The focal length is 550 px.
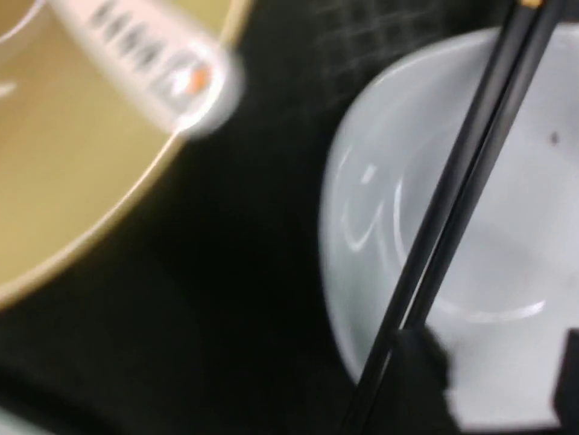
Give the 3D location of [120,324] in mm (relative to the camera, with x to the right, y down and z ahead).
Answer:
(-68, 43, 220)

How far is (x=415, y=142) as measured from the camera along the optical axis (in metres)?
0.194

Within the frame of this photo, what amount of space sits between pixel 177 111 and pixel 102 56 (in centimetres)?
2.9

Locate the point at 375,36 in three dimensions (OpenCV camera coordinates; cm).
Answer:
(3.1, -6.6, 20.2)

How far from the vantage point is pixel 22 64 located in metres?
0.197

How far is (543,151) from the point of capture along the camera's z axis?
0.197 meters

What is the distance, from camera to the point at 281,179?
0.688 ft

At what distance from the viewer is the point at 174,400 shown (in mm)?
224

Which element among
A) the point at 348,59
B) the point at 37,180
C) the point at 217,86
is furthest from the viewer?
the point at 348,59

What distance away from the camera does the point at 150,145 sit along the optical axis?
0.137 meters

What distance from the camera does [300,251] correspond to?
0.699ft

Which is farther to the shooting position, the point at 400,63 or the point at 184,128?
the point at 400,63

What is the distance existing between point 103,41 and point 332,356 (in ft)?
0.469

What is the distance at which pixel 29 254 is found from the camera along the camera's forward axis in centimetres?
13.8

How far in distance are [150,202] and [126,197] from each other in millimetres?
82

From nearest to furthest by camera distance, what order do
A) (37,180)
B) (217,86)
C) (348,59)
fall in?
(217,86) → (37,180) → (348,59)

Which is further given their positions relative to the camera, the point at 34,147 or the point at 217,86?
the point at 34,147

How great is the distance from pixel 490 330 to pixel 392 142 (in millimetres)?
81

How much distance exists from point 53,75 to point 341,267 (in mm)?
118

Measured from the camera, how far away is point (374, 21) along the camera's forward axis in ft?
0.662

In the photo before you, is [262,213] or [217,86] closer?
[217,86]

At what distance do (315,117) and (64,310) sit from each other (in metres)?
0.126

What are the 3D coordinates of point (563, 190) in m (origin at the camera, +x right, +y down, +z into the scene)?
(0.099, -0.010, 0.199)
